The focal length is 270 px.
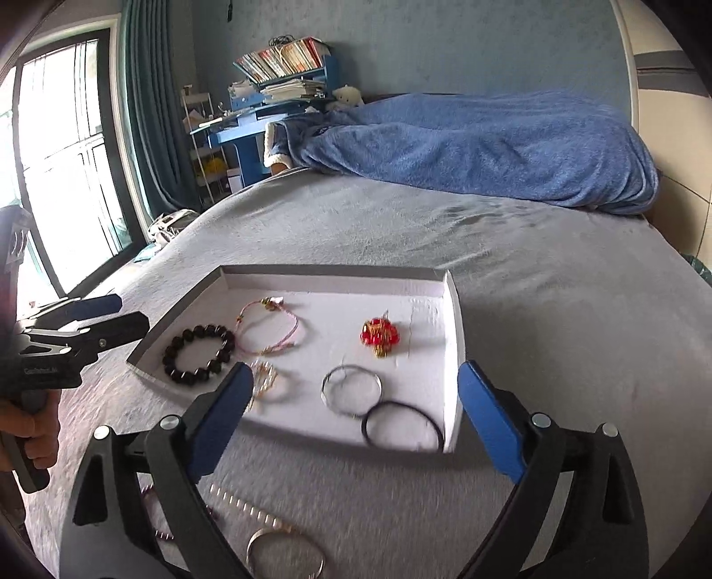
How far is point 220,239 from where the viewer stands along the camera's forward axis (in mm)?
504

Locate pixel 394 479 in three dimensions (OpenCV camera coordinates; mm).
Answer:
(27, 118, 143)

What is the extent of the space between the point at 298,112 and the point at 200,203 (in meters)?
1.165

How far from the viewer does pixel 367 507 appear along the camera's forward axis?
0.128 meters

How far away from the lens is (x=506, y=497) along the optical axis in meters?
0.115

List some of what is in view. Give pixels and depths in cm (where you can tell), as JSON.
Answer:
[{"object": "grey bed", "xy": [534, 311], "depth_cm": 25.5}, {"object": "silver metal bangle", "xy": [285, 554]}, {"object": "shallow white cardboard tray", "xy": [453, 356]}]

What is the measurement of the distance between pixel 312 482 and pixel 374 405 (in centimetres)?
7.2

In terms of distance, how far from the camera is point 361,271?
0.293 meters

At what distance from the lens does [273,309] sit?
30.2 centimetres

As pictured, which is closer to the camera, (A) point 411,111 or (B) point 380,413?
(B) point 380,413

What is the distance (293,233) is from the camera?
493 mm

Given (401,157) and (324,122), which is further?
(324,122)

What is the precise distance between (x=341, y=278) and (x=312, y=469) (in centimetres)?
20.0

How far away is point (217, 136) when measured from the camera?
1350mm

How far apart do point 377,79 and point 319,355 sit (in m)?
1.666

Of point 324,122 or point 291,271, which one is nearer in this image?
point 291,271

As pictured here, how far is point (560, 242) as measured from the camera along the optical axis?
0.387m

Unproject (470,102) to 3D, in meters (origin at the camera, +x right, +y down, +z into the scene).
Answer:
(0.437, -0.705, 0.771)
